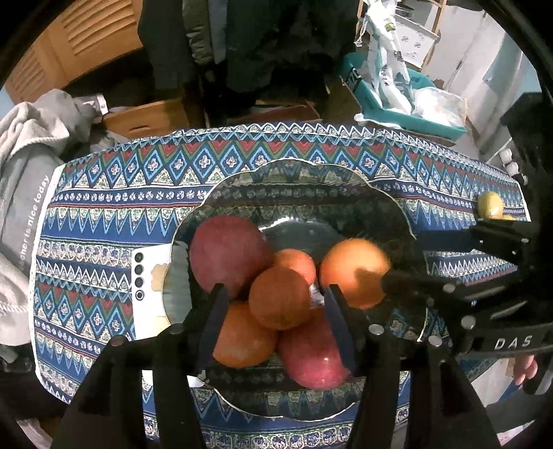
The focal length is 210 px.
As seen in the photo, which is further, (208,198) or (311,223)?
(311,223)

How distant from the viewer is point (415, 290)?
3.71 inches

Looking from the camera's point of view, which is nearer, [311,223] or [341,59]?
[311,223]

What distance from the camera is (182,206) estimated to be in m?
0.236

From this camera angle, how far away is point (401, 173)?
0.243 m

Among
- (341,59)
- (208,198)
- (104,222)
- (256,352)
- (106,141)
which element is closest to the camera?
(256,352)

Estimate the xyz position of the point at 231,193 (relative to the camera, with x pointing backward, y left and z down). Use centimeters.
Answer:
(-20.2, 4.2, -3.8)

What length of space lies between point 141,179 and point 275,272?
217mm

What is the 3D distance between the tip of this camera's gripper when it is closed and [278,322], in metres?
0.028

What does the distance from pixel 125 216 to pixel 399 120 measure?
530mm

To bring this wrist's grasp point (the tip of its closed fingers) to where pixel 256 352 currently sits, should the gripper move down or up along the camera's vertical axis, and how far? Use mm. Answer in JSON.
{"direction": "down", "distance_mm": 56}

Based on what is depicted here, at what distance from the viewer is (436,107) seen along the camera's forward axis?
0.370 m

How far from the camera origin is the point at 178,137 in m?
0.244

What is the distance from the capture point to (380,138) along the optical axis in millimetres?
256

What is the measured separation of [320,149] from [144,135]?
2.176 feet

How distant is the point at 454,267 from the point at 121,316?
439 mm

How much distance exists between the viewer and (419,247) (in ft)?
0.512

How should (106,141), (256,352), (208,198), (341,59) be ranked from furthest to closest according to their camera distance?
1. (106,141)
2. (341,59)
3. (208,198)
4. (256,352)

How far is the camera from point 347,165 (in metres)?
0.258

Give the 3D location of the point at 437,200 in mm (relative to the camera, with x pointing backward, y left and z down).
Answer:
(-249, -244, -49)

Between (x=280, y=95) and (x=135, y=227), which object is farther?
(x=280, y=95)

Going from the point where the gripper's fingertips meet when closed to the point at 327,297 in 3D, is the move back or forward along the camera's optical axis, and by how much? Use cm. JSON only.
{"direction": "back", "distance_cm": 2.6}

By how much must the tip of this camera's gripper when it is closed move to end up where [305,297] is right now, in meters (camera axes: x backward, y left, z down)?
(-0.013, -0.021, 0.010)

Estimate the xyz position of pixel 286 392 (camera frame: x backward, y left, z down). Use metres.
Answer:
(-0.169, -0.011, 0.160)

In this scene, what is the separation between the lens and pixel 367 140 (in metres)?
0.263

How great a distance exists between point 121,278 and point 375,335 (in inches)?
10.32

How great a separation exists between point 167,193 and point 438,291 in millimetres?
277
